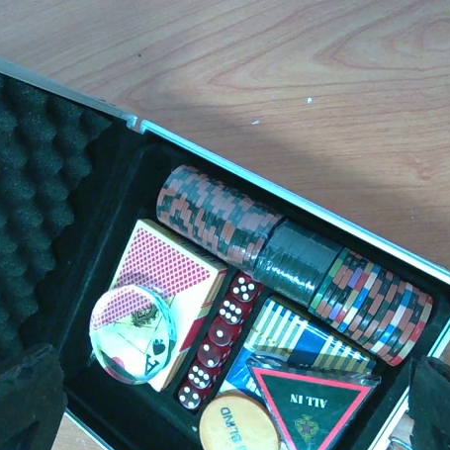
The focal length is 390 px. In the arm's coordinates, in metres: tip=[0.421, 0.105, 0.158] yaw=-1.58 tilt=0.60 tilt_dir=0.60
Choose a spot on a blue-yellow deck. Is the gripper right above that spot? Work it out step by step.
Blue-yellow deck: at (299, 341)
Spot straight below the gripper: (317, 301)
Gap right in the image: about -0.013 m
Gap up in the image: about -0.025 m
Image right, in the arm's axes = (cos(yaw), sin(yaw)) = (cos(-1.58), sin(-1.58)) = (-0.009, -1.000)
Image up, in the arm's axes = (-sin(yaw), cos(yaw)) = (1.000, -0.009)
Move = gap right * image right + gap up * image up = -0.013 * (-0.009, -1.000) + (-0.025) * (1.000, -0.009) = (-0.025, 0.013) m
Target = tip + move = (0.421, 0.105) + (-0.025, 0.013) = (0.396, 0.118) m
Distance to move = sqrt((-0.025)^2 + 0.013^2) = 0.028 m
Lined up (within 0.02 m)? 0.028 >= 0.02, so no
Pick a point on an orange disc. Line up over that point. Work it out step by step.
Orange disc: at (239, 435)
Spot straight below the gripper: (317, 301)
Gap right in the image: about -0.045 m
Gap up in the image: about -0.080 m
Image right, in the arm's axes = (cos(yaw), sin(yaw)) = (cos(-1.58), sin(-1.58)) = (-0.009, -1.000)
Image up, in the arm's axes = (-sin(yaw), cos(yaw)) = (1.000, -0.009)
Move = gap right * image right + gap up * image up = -0.045 * (-0.009, -1.000) + (-0.080) * (1.000, -0.009) = (-0.080, 0.046) m
Target = tip + move = (0.421, 0.105) + (-0.080, 0.046) = (0.341, 0.151) m
Distance to move = sqrt((-0.080)^2 + 0.046^2) = 0.092 m
Lined up before the move (within 0.02 m)? 0.092 >= 0.02, so no
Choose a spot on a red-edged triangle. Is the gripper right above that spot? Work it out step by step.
Red-edged triangle: at (314, 405)
Spot straight below the gripper: (317, 301)
Gap right in the image: about -0.002 m
Gap up in the image: about -0.055 m
Image right, in the arm's axes = (cos(yaw), sin(yaw)) = (cos(-1.58), sin(-1.58)) = (-0.009, -1.000)
Image up, in the arm's axes = (-sin(yaw), cos(yaw)) = (1.000, -0.009)
Move = gap right * image right + gap up * image up = -0.002 * (-0.009, -1.000) + (-0.055) * (1.000, -0.009) = (-0.055, 0.002) m
Target = tip + move = (0.421, 0.105) + (-0.055, 0.002) = (0.366, 0.107) m
Distance to move = sqrt((-0.055)^2 + 0.002^2) = 0.055 m
Lined up (within 0.02 m)? 0.055 >= 0.02, so no
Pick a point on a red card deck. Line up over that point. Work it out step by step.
Red card deck: at (170, 282)
Spot straight below the gripper: (317, 301)
Gap right in the image: about -0.091 m
Gap up in the image: about 0.004 m
Image right, in the arm's axes = (cos(yaw), sin(yaw)) = (cos(-1.58), sin(-1.58)) = (-0.009, -1.000)
Image up, in the arm's axes = (-sin(yaw), cos(yaw)) = (1.000, -0.009)
Move = gap right * image right + gap up * image up = -0.091 * (-0.009, -1.000) + 0.004 * (1.000, -0.009) = (0.005, 0.091) m
Target = tip + move = (0.421, 0.105) + (0.005, 0.091) = (0.426, 0.196) m
Distance to move = sqrt(0.005^2 + 0.091^2) = 0.091 m
Lined up before the move (within 0.02 m)? 0.091 >= 0.02, so no
